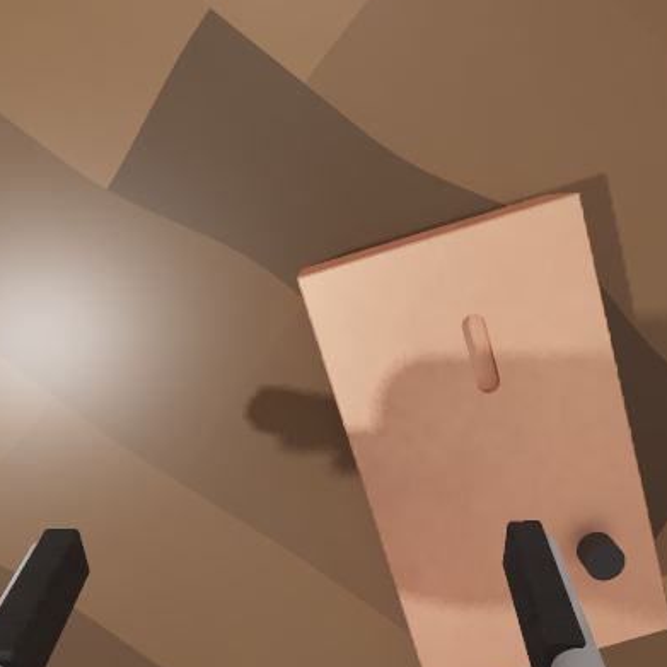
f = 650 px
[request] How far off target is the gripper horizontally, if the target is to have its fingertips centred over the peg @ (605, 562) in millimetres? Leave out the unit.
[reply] 83
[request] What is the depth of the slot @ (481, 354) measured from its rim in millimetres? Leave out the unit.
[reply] 4
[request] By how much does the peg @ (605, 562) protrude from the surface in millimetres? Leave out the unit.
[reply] 7
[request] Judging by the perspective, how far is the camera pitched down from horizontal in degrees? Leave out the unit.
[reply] 79
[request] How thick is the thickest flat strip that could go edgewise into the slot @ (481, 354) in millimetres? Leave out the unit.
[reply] 6
